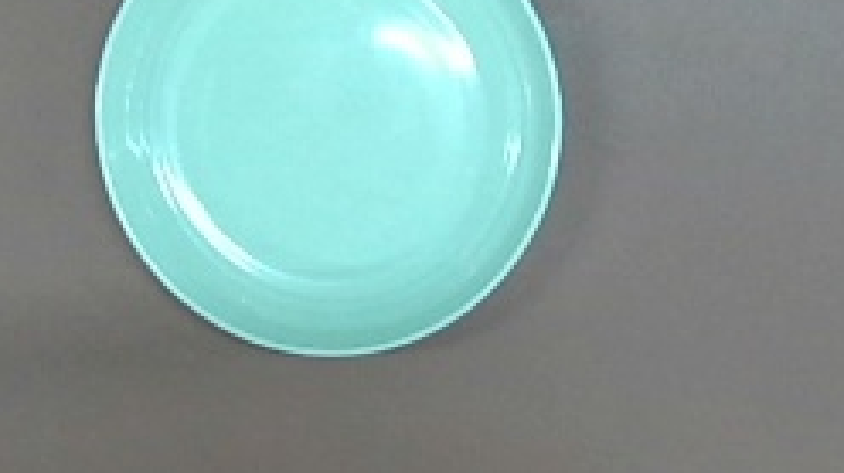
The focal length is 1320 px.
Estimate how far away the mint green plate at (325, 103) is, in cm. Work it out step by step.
Physical span ≈ 19.7 cm
Opposite edges: (96, 119), (559, 119)
Apparent span = 559 − 96 = 463 px
Depth = focal length × physical span ÷ apparent span = 1320 × 19.7 ÷ 463 = 56.2 cm
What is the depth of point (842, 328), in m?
0.59
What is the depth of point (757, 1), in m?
0.56
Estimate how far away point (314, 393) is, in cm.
60.5
